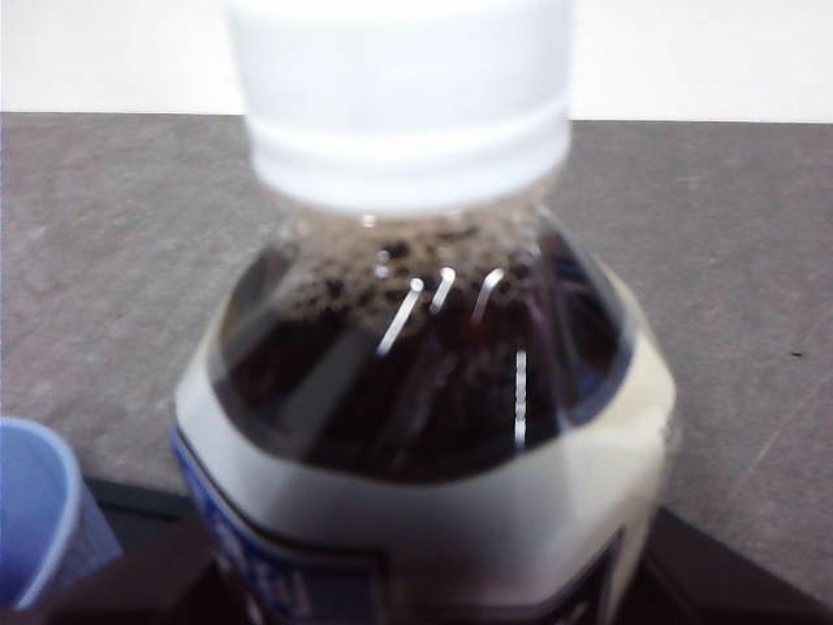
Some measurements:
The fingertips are 5 in off the tabletop.
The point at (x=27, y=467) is 4 in above the tabletop.
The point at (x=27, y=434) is 4 in above the tabletop.
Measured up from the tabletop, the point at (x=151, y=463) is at 0 in.
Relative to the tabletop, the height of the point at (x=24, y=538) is 3 in.
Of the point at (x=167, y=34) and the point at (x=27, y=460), the point at (x=27, y=460) is higher.
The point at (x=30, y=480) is 4 in above the tabletop.
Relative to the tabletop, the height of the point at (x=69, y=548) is 4 in.
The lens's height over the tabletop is 9 in.
